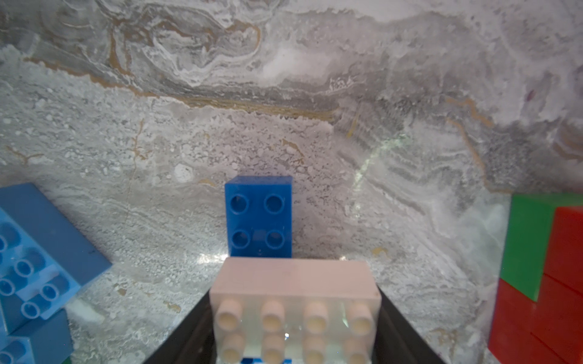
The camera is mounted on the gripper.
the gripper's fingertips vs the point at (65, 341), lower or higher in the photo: higher
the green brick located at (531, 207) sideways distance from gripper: right: 12 cm
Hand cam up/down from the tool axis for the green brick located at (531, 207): up
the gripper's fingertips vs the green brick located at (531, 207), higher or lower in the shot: lower
